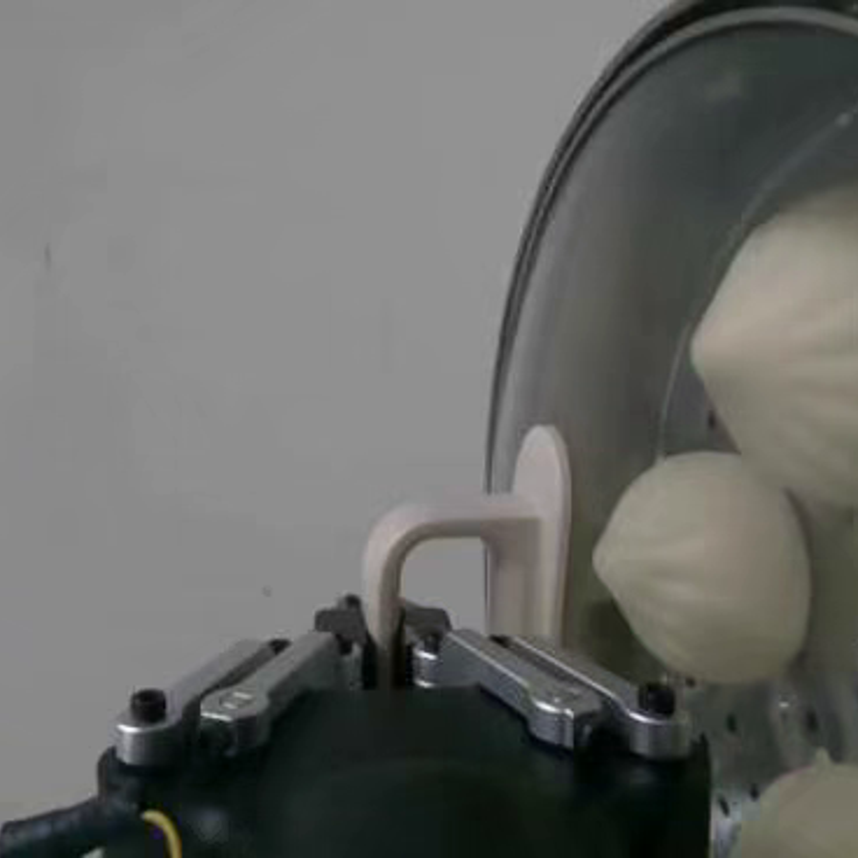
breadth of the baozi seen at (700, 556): 0.059m.
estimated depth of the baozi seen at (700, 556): 0.230m.
